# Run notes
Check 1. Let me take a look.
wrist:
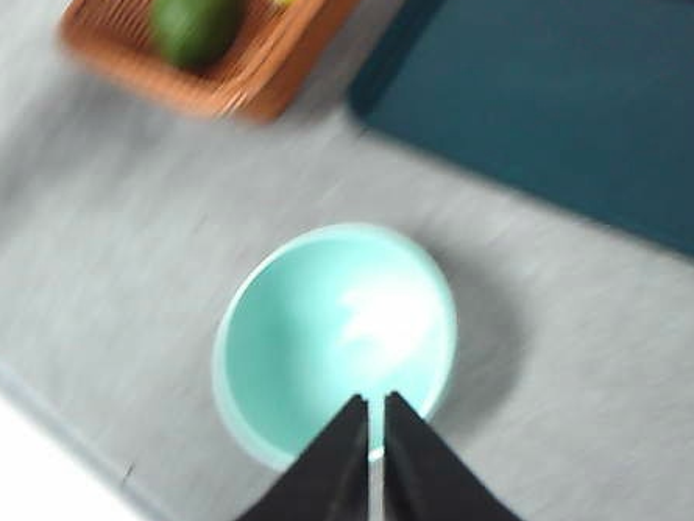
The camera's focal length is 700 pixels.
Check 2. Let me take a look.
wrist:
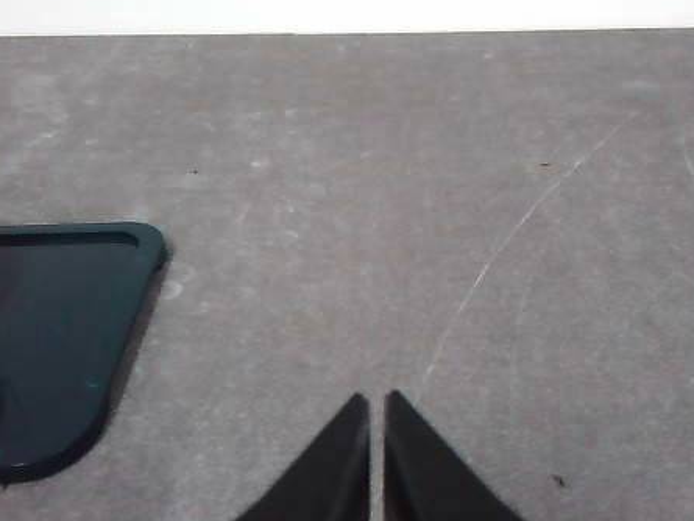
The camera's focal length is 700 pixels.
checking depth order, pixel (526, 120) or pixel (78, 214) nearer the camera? Pixel (78, 214).
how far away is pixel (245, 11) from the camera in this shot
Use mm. ~659 mm.
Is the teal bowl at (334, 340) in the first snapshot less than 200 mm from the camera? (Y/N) N.
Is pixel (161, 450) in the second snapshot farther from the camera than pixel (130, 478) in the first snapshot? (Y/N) N.
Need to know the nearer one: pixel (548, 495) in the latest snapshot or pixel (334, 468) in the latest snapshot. Pixel (334, 468) in the latest snapshot.
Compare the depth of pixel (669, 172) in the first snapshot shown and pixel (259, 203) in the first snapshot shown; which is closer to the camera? Pixel (669, 172) in the first snapshot shown.
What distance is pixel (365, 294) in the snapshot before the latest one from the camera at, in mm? ~387 mm.
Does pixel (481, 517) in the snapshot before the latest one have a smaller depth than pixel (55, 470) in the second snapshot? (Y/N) Y.
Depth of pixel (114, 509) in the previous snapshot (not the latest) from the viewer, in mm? ~403 mm.
